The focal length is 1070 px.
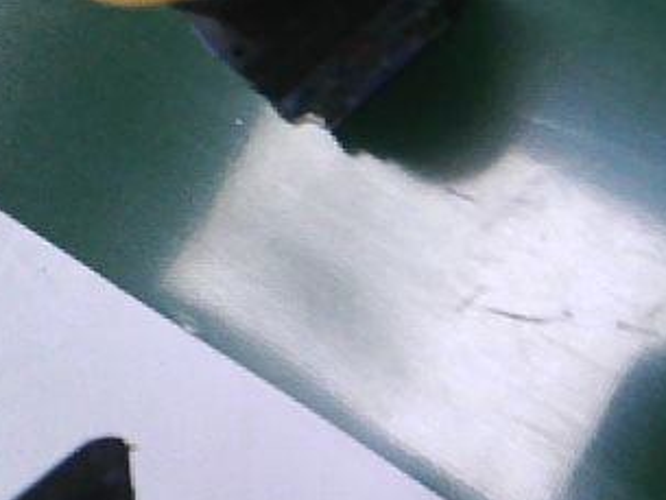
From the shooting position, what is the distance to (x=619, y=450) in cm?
18.3

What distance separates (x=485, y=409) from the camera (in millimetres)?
192

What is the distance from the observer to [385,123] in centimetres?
20.4

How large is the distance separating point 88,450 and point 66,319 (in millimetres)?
199

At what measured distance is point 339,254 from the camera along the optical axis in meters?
0.20

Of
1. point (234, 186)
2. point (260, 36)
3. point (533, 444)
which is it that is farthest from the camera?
point (234, 186)

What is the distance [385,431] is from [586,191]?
2.25 inches

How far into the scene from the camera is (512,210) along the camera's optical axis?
19.4cm

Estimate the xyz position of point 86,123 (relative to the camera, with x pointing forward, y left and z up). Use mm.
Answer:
(228, 50, 26)

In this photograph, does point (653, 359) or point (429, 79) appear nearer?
point (653, 359)

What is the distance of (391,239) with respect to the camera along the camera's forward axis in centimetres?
20.1

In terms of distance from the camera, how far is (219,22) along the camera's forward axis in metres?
0.16

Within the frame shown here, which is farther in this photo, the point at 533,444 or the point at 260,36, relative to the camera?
the point at 533,444

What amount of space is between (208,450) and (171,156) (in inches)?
3.87

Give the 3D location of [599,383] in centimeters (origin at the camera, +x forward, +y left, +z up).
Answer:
(18.5, -4.6, -2.3)

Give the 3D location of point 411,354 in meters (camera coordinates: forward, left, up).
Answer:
(0.198, -0.014, -0.019)

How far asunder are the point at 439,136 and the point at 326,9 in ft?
0.14

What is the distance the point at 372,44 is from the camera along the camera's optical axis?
0.593 feet

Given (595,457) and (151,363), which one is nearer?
(595,457)

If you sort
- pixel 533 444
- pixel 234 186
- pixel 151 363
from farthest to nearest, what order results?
pixel 151 363 → pixel 234 186 → pixel 533 444

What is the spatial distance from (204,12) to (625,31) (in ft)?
0.26

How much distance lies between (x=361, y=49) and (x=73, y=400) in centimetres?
16.4

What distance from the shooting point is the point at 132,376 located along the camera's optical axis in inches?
11.78
